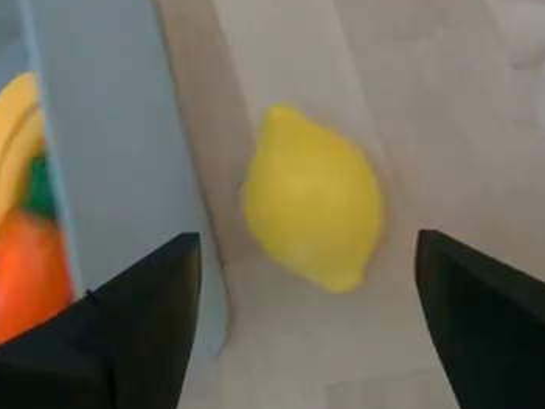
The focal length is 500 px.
how much do we shift the wrist sideways to center the fingers on the lemon seen at x=312, y=199 -> About 0.5 cm right, I think.
What forward advance puts the fingertips level with the lemon seen at x=312, y=199? -> Around 3.7 cm forward.
